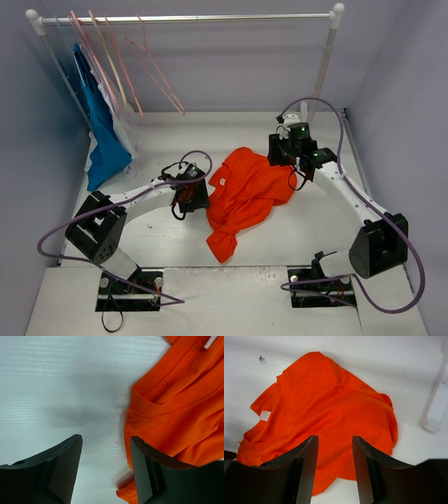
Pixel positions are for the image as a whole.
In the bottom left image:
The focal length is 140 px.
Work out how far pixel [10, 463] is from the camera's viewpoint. approximately 6.7 inches
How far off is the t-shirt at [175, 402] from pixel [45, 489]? approximately 6.2 inches
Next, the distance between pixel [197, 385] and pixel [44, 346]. approximately 6.4 inches
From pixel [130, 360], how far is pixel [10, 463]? approximately 7.4 inches
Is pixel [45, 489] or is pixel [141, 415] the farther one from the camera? pixel [141, 415]
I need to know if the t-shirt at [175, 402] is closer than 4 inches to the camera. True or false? false
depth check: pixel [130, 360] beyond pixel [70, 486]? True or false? true
